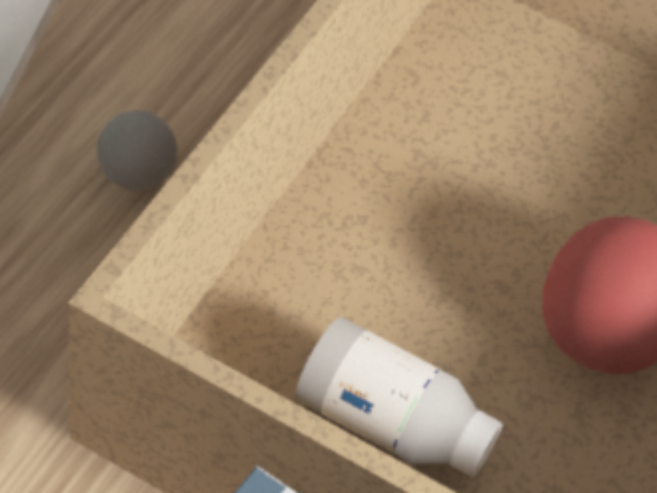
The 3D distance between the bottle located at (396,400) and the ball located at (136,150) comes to 19.8 centimeters.
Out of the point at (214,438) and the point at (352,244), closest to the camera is the point at (214,438).
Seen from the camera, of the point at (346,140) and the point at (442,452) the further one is the point at (346,140).
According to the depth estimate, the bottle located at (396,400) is 88.8 centimeters from the camera.
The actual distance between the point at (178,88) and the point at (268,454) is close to 29.8 centimeters.
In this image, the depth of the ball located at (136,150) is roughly 96.8 centimeters.
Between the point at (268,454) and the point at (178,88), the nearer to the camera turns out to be the point at (268,454).
